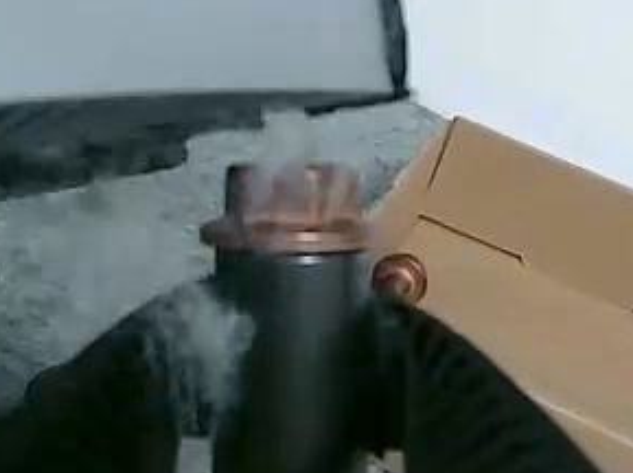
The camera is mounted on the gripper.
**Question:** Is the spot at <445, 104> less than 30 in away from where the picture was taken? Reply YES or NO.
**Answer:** YES

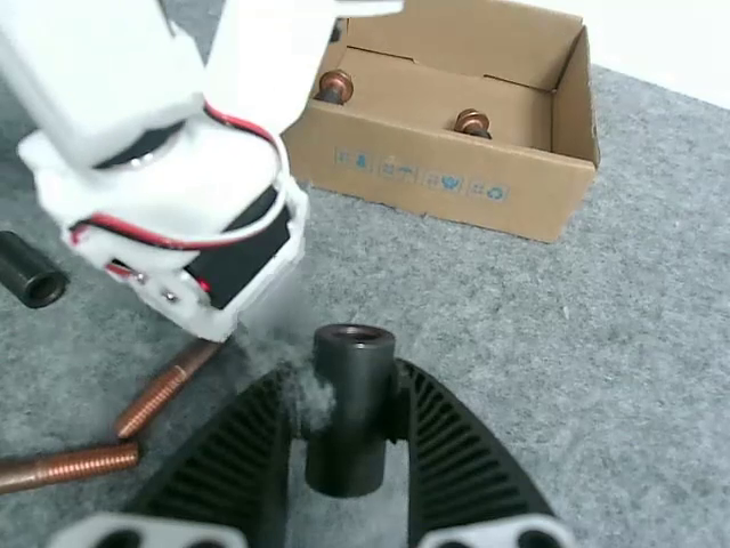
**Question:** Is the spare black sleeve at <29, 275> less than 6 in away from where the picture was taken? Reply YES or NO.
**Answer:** NO

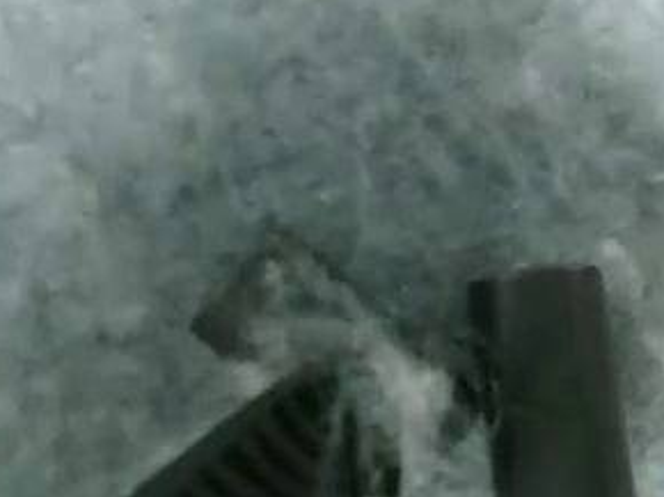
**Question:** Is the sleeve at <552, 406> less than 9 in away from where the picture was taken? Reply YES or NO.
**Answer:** YES

